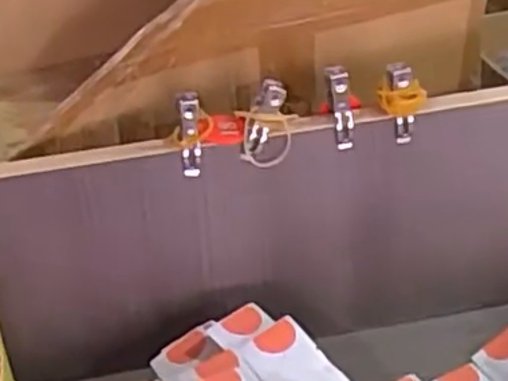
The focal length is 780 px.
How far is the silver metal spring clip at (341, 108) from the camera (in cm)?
56.2
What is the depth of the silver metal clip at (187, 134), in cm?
55.3
